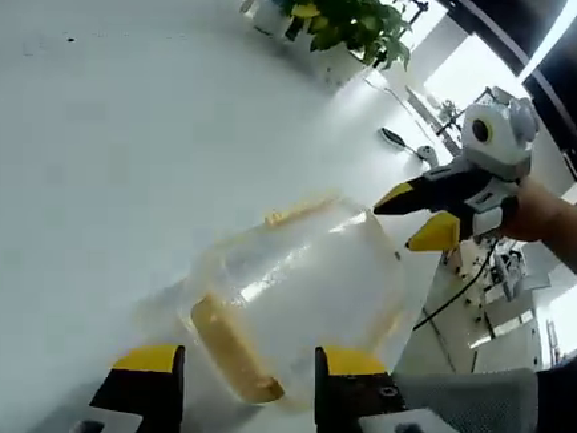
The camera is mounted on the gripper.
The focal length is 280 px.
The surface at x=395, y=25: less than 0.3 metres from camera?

no

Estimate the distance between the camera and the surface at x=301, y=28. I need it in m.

0.683 metres

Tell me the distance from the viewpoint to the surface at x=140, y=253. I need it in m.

0.185 metres

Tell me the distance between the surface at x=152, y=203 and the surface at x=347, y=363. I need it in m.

0.192 metres

